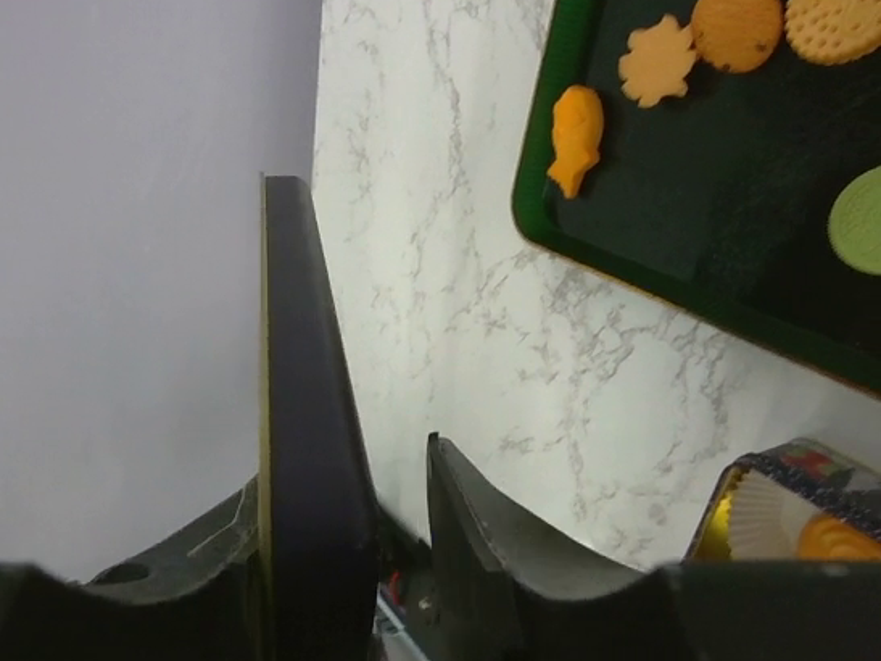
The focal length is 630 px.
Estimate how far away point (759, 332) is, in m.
0.31
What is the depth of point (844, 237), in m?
0.27
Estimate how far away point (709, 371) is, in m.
0.34
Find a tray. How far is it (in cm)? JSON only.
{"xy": [704, 205], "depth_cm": 32.9}
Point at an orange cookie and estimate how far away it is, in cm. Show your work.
Pixel: (740, 15)
Edges: (691, 24), (781, 24)
Size in the image = 781 - 691 = 90 px
Physical size ~ 4.0 cm
Depth = focal length * physical size / size in the image = 630 * 4.0 / 90 = 28.0 cm
